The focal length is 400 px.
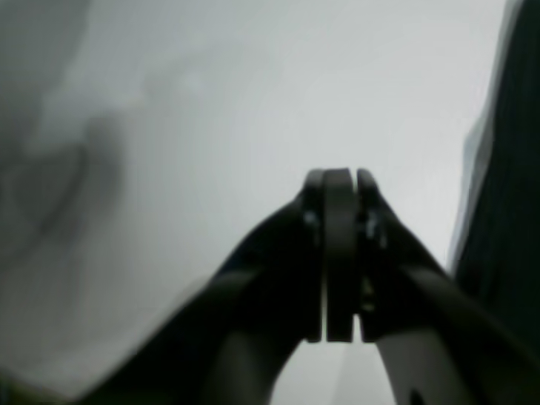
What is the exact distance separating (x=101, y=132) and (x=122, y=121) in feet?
0.05

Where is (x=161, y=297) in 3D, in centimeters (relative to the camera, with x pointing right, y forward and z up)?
(-6.2, 25.3, -5.6)

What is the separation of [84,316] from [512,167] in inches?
10.85

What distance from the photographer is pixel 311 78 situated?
0.27 m

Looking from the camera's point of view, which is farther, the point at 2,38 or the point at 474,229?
the point at 2,38

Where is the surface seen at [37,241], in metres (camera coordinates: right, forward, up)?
(-0.145, 0.281, -0.024)

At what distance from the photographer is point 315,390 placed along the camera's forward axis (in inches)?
8.64

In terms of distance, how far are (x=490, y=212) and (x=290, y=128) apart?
0.14 m

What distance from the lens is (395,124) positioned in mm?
249

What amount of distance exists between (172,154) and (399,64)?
16.1 cm

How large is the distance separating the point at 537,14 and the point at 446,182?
14.0cm

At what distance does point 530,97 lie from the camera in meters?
0.24

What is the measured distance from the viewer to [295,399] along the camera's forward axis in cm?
22.1

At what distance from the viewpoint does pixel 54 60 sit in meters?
0.32

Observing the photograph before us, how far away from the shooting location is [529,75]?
240 mm

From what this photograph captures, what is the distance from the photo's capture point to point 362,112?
0.26 metres

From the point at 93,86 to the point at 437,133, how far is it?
0.778 ft

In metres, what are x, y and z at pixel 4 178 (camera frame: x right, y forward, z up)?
(-0.174, 0.298, 0.017)

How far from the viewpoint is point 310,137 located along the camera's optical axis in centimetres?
25.9
